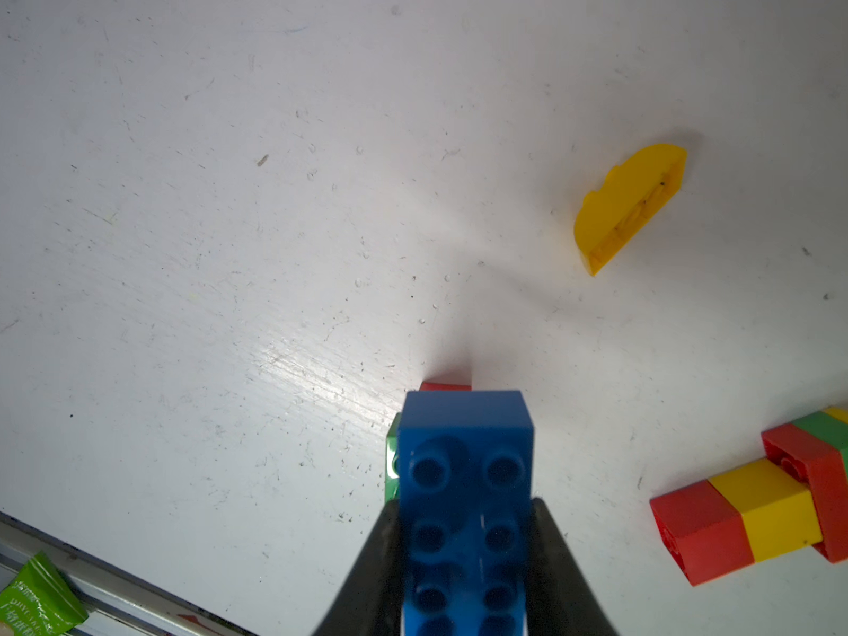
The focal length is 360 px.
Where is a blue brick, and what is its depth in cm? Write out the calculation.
Position in the image: (465, 438)
Opposite edges: (399, 513), (529, 513)
Span in pixels = 529 − 399 = 130 px
Actual span ≈ 3.0 cm
Distance = focal length × actual span / span in pixels = 360 × 3.0 / 130 = 8.3 cm
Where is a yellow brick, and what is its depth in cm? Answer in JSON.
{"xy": [773, 502], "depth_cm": 20.0}
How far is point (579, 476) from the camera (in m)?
0.233
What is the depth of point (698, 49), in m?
0.192
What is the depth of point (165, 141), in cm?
20.5
